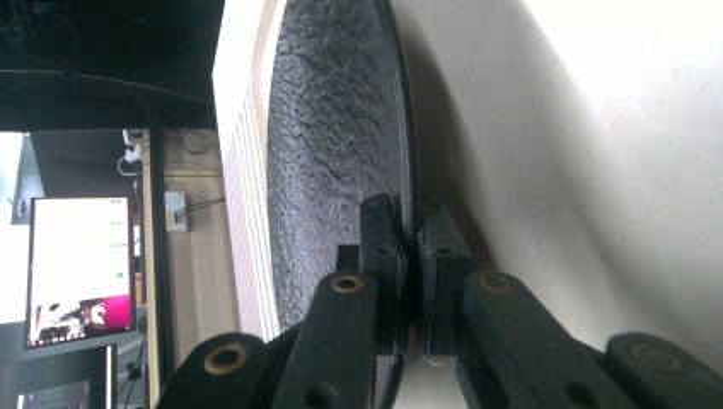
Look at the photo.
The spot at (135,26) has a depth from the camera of 54.5 in.
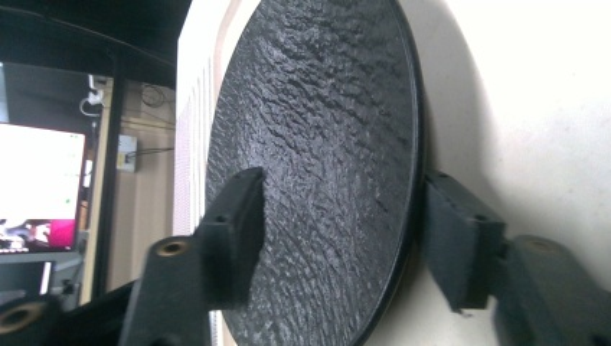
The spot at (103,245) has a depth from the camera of 39.9 in.
